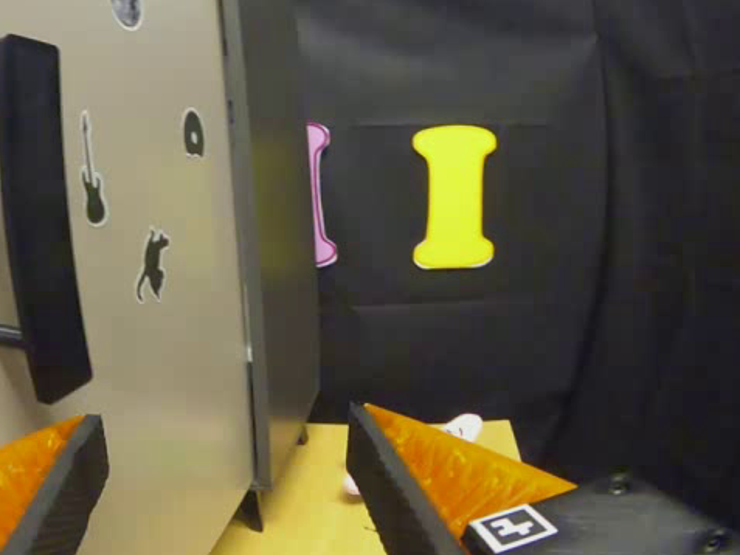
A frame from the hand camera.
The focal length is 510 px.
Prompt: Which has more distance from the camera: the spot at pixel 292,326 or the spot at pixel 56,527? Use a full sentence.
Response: Of the pair the spot at pixel 56,527 and the spot at pixel 292,326, the one farther out is the spot at pixel 292,326.

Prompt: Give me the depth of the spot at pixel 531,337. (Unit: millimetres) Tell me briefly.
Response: The depth of the spot at pixel 531,337 is 973 mm.

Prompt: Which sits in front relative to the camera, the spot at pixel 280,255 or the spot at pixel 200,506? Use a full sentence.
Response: Of the spot at pixel 280,255 and the spot at pixel 200,506, the lower depth value goes to the spot at pixel 200,506.

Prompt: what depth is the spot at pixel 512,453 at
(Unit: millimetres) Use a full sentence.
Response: The spot at pixel 512,453 has a depth from the camera of 724 mm.

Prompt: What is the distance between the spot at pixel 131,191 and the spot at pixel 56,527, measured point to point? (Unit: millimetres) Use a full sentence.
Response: The spot at pixel 56,527 lies at a distance from the spot at pixel 131,191 of about 194 mm.

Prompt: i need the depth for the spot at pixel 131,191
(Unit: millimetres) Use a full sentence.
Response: The range from the camera to the spot at pixel 131,191 is 226 mm.

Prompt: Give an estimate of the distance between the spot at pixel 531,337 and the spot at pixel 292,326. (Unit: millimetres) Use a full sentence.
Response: From the spot at pixel 531,337 to the spot at pixel 292,326 it is 594 mm.

